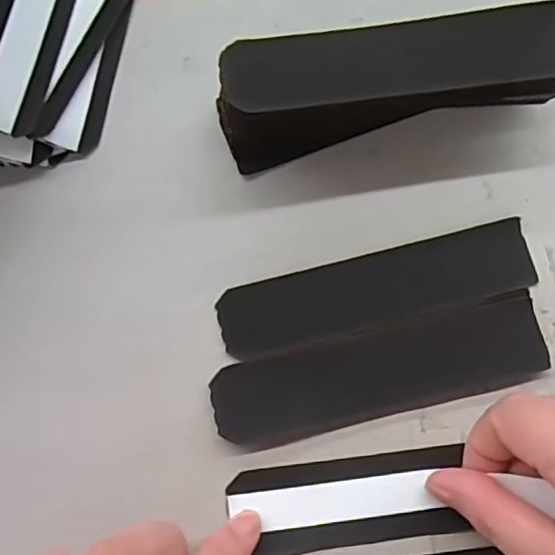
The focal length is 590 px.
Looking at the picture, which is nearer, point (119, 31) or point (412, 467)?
point (412, 467)

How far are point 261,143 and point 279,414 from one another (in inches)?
4.63

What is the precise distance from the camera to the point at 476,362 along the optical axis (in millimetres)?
254

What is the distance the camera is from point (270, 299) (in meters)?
0.258

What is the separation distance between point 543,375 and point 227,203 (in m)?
0.157

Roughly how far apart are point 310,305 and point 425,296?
0.051 m

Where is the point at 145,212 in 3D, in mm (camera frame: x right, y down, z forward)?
(-59, -29, 264)

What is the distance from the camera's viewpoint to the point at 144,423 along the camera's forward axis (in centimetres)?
25.0

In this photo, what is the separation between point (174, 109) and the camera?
27.5 centimetres

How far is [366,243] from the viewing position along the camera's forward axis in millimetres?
265

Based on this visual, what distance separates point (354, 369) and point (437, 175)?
98mm

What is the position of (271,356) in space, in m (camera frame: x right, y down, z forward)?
(-0.002, 0.034, 0.252)

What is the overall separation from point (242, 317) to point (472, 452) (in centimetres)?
10.7

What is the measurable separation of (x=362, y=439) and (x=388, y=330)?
4.8 centimetres

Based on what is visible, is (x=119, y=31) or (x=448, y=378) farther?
(x=119, y=31)

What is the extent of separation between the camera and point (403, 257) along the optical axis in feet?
0.867

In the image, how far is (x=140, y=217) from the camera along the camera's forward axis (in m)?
0.264

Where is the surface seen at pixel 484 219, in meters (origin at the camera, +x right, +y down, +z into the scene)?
(0.094, -0.026, 0.268)

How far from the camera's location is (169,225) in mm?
263

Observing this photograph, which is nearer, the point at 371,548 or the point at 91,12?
the point at 371,548

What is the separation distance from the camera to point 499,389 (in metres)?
0.252
